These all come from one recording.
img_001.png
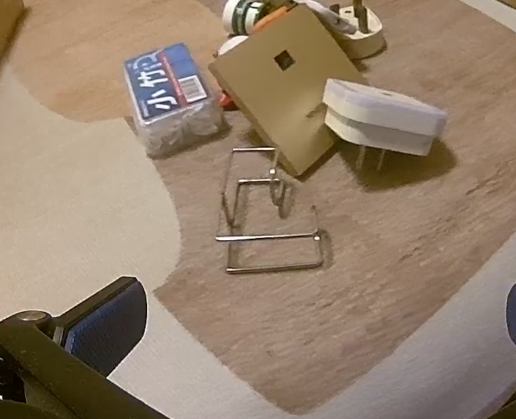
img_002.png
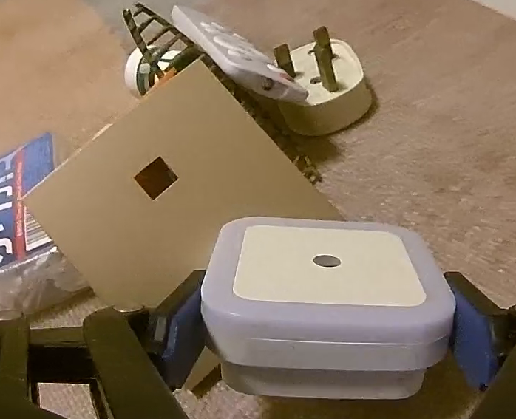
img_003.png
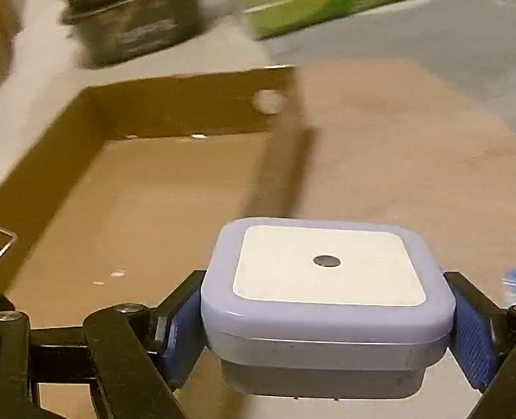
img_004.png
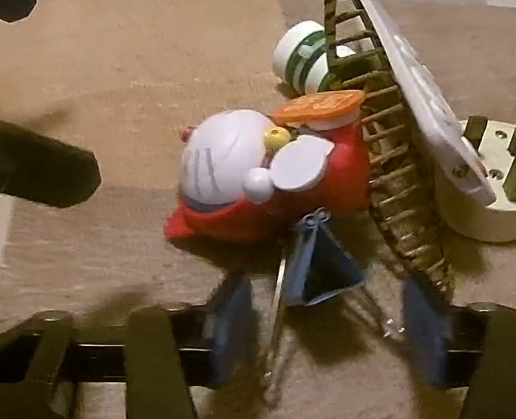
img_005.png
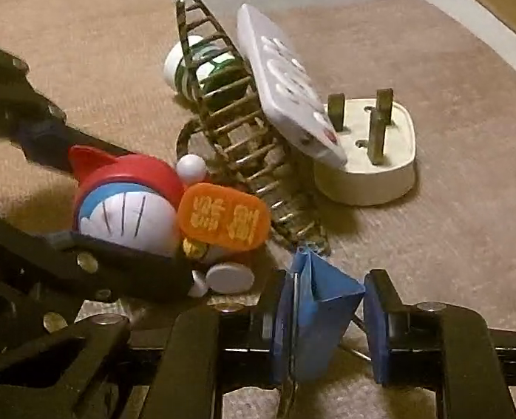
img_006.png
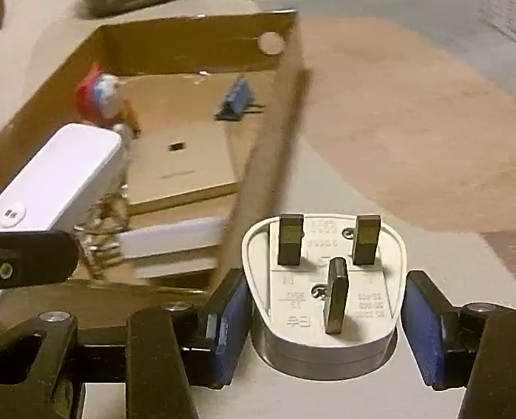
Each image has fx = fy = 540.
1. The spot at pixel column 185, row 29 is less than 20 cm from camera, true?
no
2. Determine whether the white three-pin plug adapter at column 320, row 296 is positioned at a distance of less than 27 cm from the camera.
yes
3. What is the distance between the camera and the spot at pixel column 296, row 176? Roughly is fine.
42 cm
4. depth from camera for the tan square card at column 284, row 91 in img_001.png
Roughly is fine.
34 cm
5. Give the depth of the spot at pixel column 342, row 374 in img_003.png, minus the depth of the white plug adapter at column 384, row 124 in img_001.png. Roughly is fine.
-18 cm
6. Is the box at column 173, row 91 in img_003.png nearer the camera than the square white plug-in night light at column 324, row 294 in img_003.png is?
no
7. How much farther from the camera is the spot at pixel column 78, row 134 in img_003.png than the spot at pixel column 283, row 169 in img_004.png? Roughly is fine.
35 cm
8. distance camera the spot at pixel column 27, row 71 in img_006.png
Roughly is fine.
66 cm
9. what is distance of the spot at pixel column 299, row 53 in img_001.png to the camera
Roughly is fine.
35 cm
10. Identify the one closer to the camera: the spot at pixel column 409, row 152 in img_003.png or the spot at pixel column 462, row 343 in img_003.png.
the spot at pixel column 462, row 343 in img_003.png
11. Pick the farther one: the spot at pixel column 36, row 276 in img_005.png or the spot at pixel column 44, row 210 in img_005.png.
the spot at pixel column 44, row 210 in img_005.png
